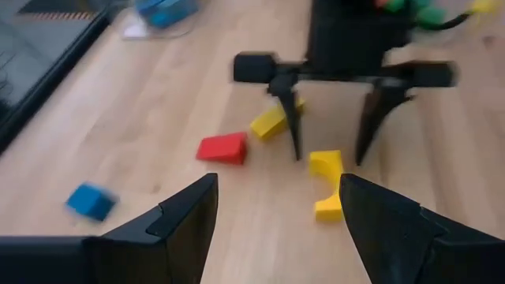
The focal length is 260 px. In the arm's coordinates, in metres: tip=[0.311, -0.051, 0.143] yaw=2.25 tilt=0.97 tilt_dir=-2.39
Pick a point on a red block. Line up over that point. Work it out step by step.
Red block: pixel (223, 149)
Going straight down, the gripper lands at: (283, 260)
Gap right in the picture ≈ -0.059 m
Gap up in the picture ≈ 0.113 m
Picture right, in the arm's axes = (cos(yaw), sin(yaw)) = (cos(2.25), sin(2.25)) = (-0.628, 0.778)
Picture up, in the arm's axes = (-sin(yaw), cos(yaw)) = (-0.778, -0.628)
Move = gap right * picture right + gap up * picture up = -0.059 * (-0.628, 0.778) + 0.113 * (-0.778, -0.628) = (-0.051, -0.117) m
Goal = tip + move = (0.311, -0.051) + (-0.051, -0.117) = (0.260, -0.168) m
Length of the move = sqrt((-0.051)^2 + (-0.117)^2) = 0.128 m
Already lined up (within 0.02 m)? 0.128 >= 0.02, so no
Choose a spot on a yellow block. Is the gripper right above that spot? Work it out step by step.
Yellow block: pixel (325, 162)
Going straight down, the gripper lands at: (283, 260)
Gap right in the picture ≈ 0.046 m
Gap up in the picture ≈ 0.081 m
Picture right, in the arm's axes = (cos(yaw), sin(yaw)) = (cos(2.25), sin(2.25)) = (-0.628, 0.778)
Picture up, in the arm's axes = (-sin(yaw), cos(yaw)) = (-0.778, -0.628)
Move = gap right * picture right + gap up * picture up = 0.046 * (-0.628, 0.778) + 0.081 * (-0.778, -0.628) = (-0.092, -0.015) m
Goal = tip + move = (0.311, -0.051) + (-0.092, -0.015) = (0.219, -0.066) m
Length of the move = sqrt((-0.092)^2 + (-0.015)^2) = 0.093 m
Lined up (within 0.02 m)? 0.093 >= 0.02, so no
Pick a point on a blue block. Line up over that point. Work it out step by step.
Blue block: pixel (91, 201)
Going straight down, the gripper lands at: (283, 260)
Gap right in the picture ≈ -0.196 m
Gap up in the picture ≈ 0.057 m
Picture right, in the arm's axes = (cos(yaw), sin(yaw)) = (cos(2.25), sin(2.25)) = (-0.628, 0.778)
Picture up, in the arm's axes = (-sin(yaw), cos(yaw)) = (-0.778, -0.628)
Move = gap right * picture right + gap up * picture up = -0.196 * (-0.628, 0.778) + 0.057 * (-0.778, -0.628) = (0.079, -0.188) m
Goal = tip + move = (0.311, -0.051) + (0.079, -0.188) = (0.390, -0.239) m
Length of the move = sqrt(0.079^2 + (-0.188)^2) = 0.204 m
Already lined up (within 0.02 m)? 0.204 >= 0.02, so no
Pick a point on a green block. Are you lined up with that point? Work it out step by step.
Green block: pixel (430, 15)
Going straight down, the gripper lands at: (283, 260)
Gap right in the picture ≈ 0.232 m
Gap up in the picture ≈ 0.316 m
Picture right, in the arm's axes = (cos(yaw), sin(yaw)) = (cos(2.25), sin(2.25)) = (-0.628, 0.778)
Picture up, in the arm's axes = (-sin(yaw), cos(yaw)) = (-0.778, -0.628)
Move = gap right * picture right + gap up * picture up = 0.232 * (-0.628, 0.778) + 0.316 * (-0.778, -0.628) = (-0.392, -0.018) m
Goal = tip + move = (0.311, -0.051) + (-0.392, -0.018) = (-0.081, -0.069) m
Length of the move = sqrt((-0.392)^2 + (-0.018)^2) = 0.392 m
Lined up (within 0.02 m)? 0.392 >= 0.02, so no
